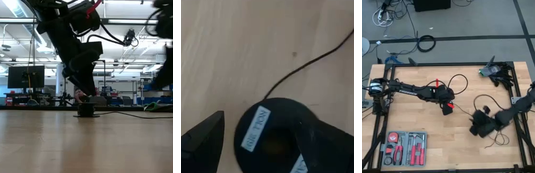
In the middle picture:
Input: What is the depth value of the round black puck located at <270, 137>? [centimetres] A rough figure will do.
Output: ~12 centimetres
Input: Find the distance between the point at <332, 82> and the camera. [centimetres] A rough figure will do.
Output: ~17 centimetres
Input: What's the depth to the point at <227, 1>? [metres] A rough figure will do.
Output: ~0.18 metres
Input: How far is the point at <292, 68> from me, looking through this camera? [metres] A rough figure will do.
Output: ~0.17 metres
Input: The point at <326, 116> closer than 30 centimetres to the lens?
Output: yes
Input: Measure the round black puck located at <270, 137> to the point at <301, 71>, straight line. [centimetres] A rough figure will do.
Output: ~8 centimetres
